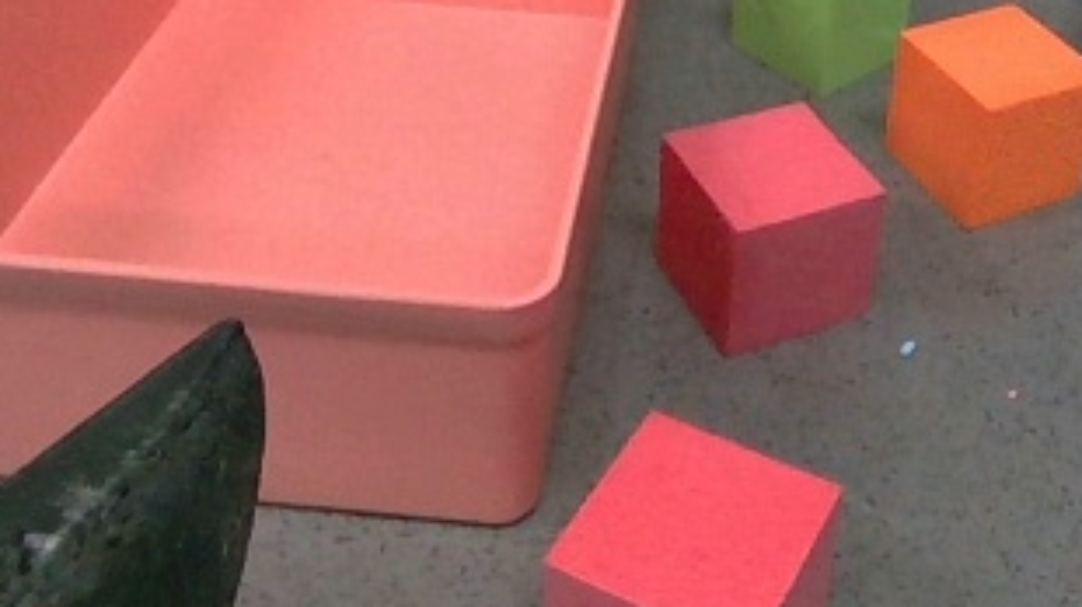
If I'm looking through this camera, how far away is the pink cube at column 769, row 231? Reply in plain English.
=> It's roughly 0.470 meters from the lens.
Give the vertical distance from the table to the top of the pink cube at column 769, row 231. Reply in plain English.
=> Its top is 0.060 meters up.
